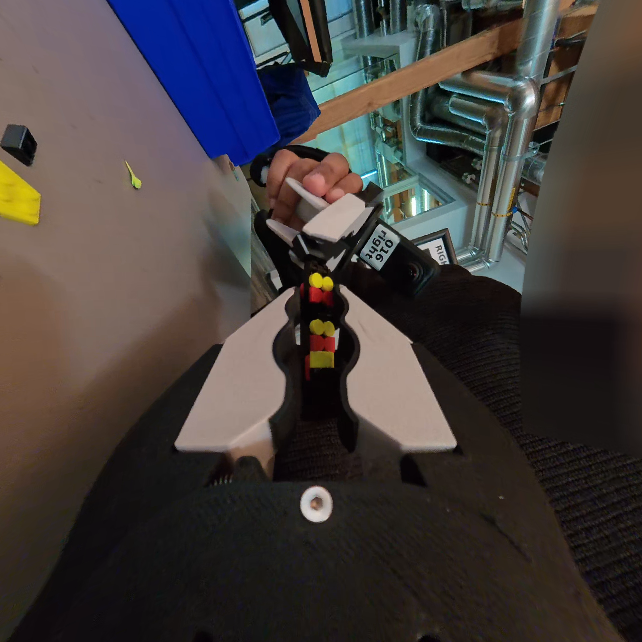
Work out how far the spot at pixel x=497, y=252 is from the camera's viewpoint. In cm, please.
285.9 cm

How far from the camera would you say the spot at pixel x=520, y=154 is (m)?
2.159 m

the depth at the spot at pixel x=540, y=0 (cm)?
177.6 cm

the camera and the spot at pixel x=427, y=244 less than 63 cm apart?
no

